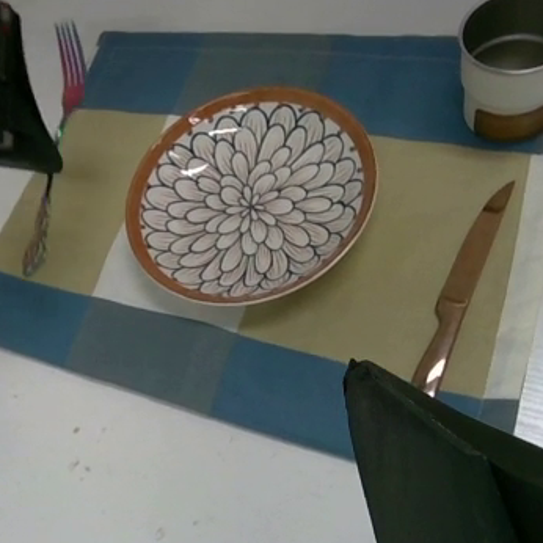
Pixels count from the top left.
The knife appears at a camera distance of 43.5 centimeters.
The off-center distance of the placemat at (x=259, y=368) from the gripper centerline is 5.9 centimeters right.
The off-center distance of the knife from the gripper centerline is 19.9 centimeters right.
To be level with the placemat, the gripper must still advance 17.3 centimeters.
